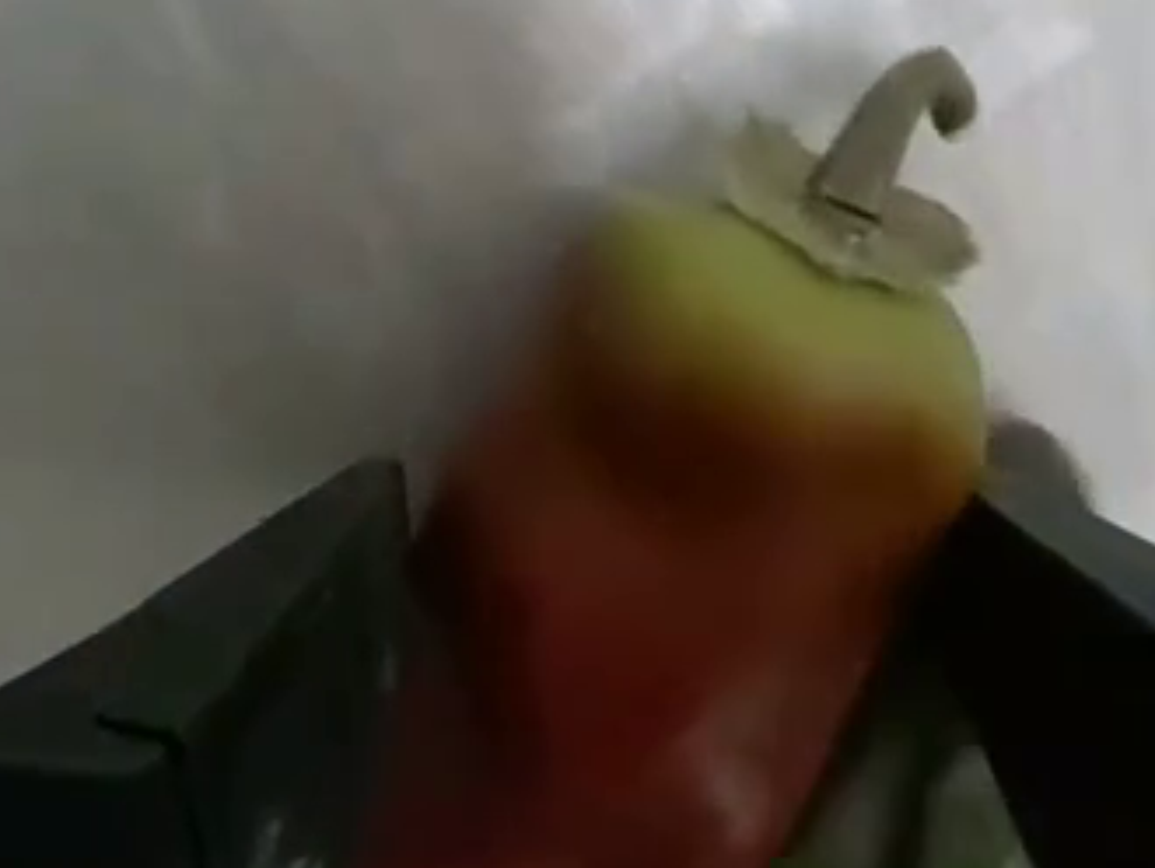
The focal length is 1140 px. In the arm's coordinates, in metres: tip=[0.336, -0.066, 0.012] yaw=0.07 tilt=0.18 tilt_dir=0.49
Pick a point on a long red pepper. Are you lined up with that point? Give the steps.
Long red pepper: at (705, 488)
Going straight down, the gripper lands at: (668, 510)
Gap right in the image ≈ -0.002 m
Gap up in the image ≈ 0.011 m
Image right, in the arm's axes = (cos(yaw), sin(yaw)) = (cos(0.07), sin(0.07)) = (0.998, 0.070)
Image up, in the arm's axes = (-sin(yaw), cos(yaw)) = (-0.070, 0.998)
Move = gap right * image right + gap up * image up = -0.002 * (0.998, 0.070) + 0.011 * (-0.070, 0.998) = (-0.003, 0.011) m
New position = tip + move = (0.336, -0.066) + (-0.003, 0.011) = (0.333, -0.055) m
Length of the move = sqrt((-0.003)^2 + 0.011^2) = 0.011 m
Lined up (within 0.02 m)? 0.011 < 0.02, so yes
